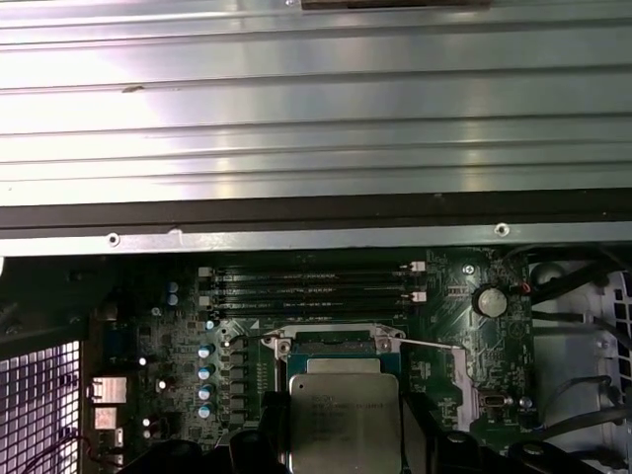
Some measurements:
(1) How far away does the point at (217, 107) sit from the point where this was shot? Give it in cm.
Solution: 32.0 centimeters.
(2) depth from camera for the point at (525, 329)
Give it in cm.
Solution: 27.7 centimeters.
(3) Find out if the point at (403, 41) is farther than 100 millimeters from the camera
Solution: Yep.
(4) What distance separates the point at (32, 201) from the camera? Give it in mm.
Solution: 319 millimeters.
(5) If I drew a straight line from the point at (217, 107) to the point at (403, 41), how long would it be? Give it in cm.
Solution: 16.2 centimeters.
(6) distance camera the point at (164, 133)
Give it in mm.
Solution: 320 millimeters.
